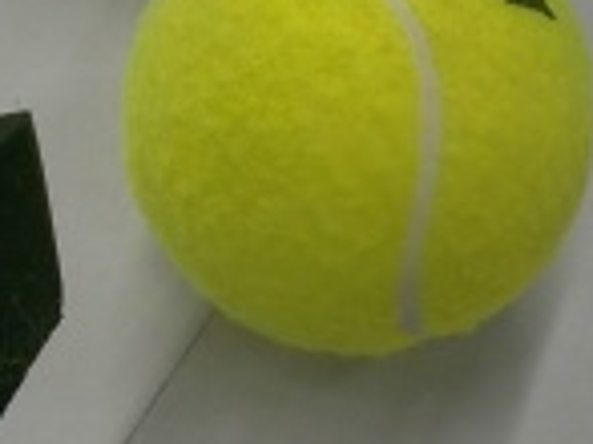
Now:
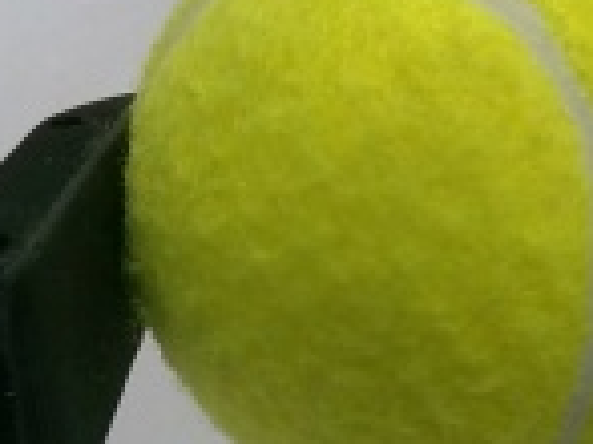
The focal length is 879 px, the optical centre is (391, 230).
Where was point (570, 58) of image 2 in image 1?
moved
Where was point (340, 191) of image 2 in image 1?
moved
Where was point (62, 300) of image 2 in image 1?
on the gripper
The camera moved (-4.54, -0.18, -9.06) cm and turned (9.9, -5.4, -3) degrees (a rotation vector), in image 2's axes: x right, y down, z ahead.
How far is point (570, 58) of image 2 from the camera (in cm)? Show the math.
In image 1: it moved, so can't triangulate
Depth by eye ~ 7.2 cm
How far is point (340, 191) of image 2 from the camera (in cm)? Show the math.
In image 1: it moved, so can't triangulate
Depth by eye ~ 7.4 cm
